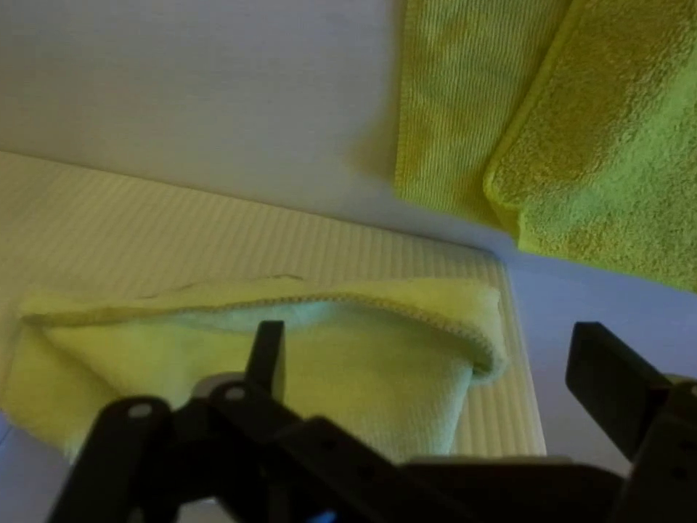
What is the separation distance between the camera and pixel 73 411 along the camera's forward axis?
188 millimetres

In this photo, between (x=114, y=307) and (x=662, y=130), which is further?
(x=662, y=130)

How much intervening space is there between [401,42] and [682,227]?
17.1 centimetres

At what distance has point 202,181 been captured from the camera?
31.4cm

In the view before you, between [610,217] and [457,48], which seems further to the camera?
[610,217]

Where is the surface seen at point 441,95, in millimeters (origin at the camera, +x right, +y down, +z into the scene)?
(44, -78, 254)

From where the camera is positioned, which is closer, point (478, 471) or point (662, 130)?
point (478, 471)

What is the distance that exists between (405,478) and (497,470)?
22mm

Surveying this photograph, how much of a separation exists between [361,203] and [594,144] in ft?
0.406

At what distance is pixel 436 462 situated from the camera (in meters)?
0.098

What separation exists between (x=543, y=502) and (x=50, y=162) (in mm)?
322

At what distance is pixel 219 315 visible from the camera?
189mm

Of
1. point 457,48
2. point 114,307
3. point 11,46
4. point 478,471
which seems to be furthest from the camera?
point 11,46

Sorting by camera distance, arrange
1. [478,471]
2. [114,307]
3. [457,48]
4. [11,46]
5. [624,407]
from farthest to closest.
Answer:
[11,46]
[457,48]
[114,307]
[624,407]
[478,471]

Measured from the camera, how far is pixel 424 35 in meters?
0.237

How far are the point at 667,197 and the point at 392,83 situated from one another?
14.6cm

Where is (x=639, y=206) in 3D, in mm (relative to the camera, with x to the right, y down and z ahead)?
(146, -28, 274)

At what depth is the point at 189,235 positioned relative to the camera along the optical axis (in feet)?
0.939

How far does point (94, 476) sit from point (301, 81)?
0.706 feet

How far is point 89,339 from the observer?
182mm

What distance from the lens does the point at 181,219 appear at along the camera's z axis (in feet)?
0.965

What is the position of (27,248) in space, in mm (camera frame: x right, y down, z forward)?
(-159, -6, 257)

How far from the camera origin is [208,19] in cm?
24.6
